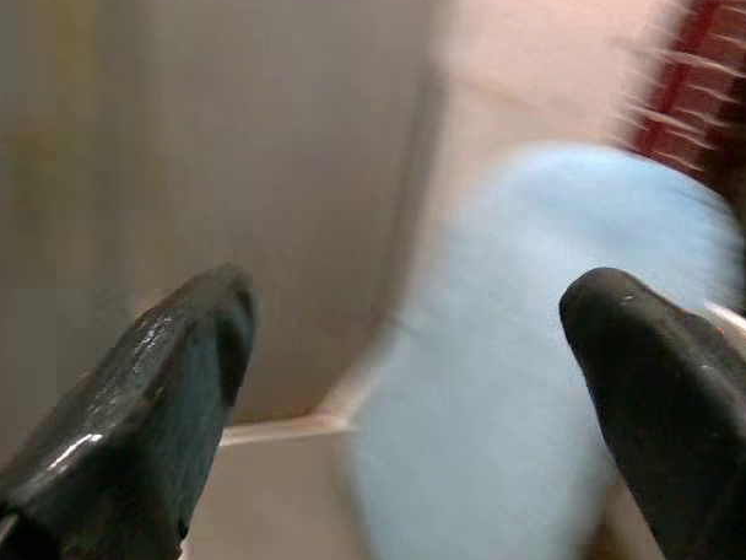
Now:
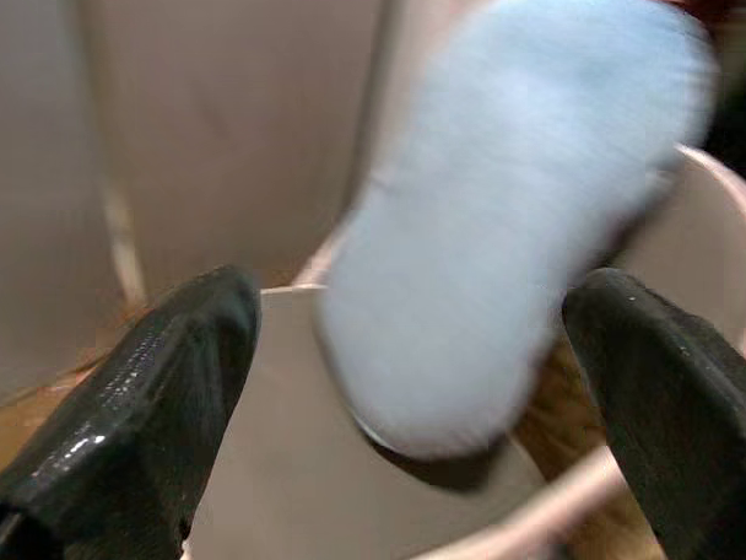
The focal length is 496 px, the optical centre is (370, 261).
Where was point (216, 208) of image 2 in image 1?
hidden
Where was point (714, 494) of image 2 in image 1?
on the gripper
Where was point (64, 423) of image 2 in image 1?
on the gripper
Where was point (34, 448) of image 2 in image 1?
on the gripper
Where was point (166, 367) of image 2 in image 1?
on the gripper
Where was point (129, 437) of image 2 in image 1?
on the gripper
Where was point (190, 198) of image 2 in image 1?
hidden
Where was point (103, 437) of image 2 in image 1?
on the gripper
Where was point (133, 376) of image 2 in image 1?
on the gripper
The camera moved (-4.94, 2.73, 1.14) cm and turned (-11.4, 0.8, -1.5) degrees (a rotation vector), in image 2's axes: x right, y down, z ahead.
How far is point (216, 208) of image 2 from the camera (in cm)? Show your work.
Match in image 1: hidden, so can't triangulate
Depth by eye ≈ 75.4 cm
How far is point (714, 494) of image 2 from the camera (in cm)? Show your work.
Match in image 1: it moves with the camera, so can't triangulate
Depth by eye ≈ 6.5 cm
